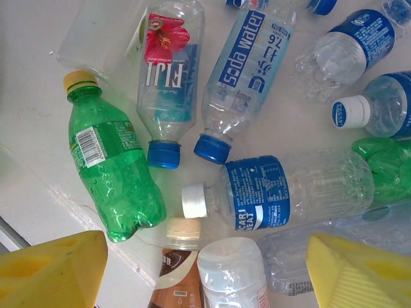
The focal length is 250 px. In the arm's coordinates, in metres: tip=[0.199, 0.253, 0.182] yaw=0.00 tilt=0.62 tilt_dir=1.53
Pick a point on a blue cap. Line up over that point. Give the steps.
Blue cap: pixel (164, 155)
Going straight down, the gripper lands at: (203, 215)
Offset right in the image ≈ -0.035 m
Offset up in the image ≈ 0.052 m
Image right, in the arm's axes = (cos(yaw), sin(yaw)) = (cos(0.00), sin(0.00)) = (1.000, 0.000)
Image up, in the arm's axes = (-sin(yaw), cos(yaw)) = (0.000, 1.000)
Move = offset right · image right + offset up · image up = -0.035 · (1.000, 0.000) + 0.052 · (0.000, 1.000) = (-0.035, 0.052) m
New position = tip + move = (0.199, 0.253) + (-0.035, 0.052) = (0.164, 0.305) m
Length of the move = √((-0.035)² + 0.052²) = 0.063 m
Lined up to begin with (within 0.02 m)? 0.063 ≥ 0.02, so no
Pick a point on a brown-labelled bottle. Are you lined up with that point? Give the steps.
Brown-labelled bottle: pixel (181, 273)
Going straight down, the gripper lands at: (203, 215)
Offset right in the image ≈ -0.018 m
Offset up in the image ≈ -0.050 m
Image right, in the arm's axes = (cos(yaw), sin(yaw)) = (cos(0.00), sin(0.00)) = (1.000, 0.000)
Image up, in the arm's axes = (-sin(yaw), cos(yaw)) = (0.000, 1.000)
Move = offset right · image right + offset up · image up = -0.018 · (1.000, 0.000) + (-0.050) · (0.000, 1.000) = (-0.018, -0.050) m
New position = tip + move = (0.199, 0.253) + (-0.018, -0.050) = (0.181, 0.203) m
Length of the move = √((-0.018)² + (-0.050)²) = 0.053 m
Lined up (within 0.02 m)? 0.053 ≥ 0.02, so no
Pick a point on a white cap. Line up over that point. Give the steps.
White cap: pixel (195, 201)
Going straight down, the gripper lands at: (203, 215)
Offset right in the image ≈ -0.007 m
Offset up in the image ≈ 0.011 m
Image right, in the arm's axes = (cos(yaw), sin(yaw)) = (cos(0.00), sin(0.00)) = (1.000, 0.000)
Image up, in the arm's axes = (-sin(yaw), cos(yaw)) = (0.000, 1.000)
Move = offset right · image right + offset up · image up = -0.007 · (1.000, 0.000) + 0.011 · (0.000, 1.000) = (-0.007, 0.011) m
New position = tip + move = (0.199, 0.253) + (-0.007, 0.011) = (0.192, 0.264) m
Length of the move = √((-0.007)² + 0.011²) = 0.013 m
Lined up to begin with (within 0.02 m)? 0.013 < 0.02, so yes
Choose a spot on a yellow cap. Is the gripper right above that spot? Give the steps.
Yellow cap: pixel (80, 80)
Going straight down, the gripper lands at: (203, 215)
Offset right in the image ≈ -0.114 m
Offset up in the image ≈ 0.121 m
Image right, in the arm's axes = (cos(yaw), sin(yaw)) = (cos(0.00), sin(0.00)) = (1.000, 0.000)
Image up, in the arm's axes = (-sin(yaw), cos(yaw)) = (0.000, 1.000)
Move = offset right · image right + offset up · image up = -0.114 · (1.000, 0.000) + 0.121 · (0.000, 1.000) = (-0.114, 0.121) m
New position = tip + move = (0.199, 0.253) + (-0.114, 0.121) = (0.085, 0.374) m
Length of the move = √((-0.114)² + 0.121²) = 0.166 m
Lined up (within 0.02 m)? 0.166 ≥ 0.02, so no
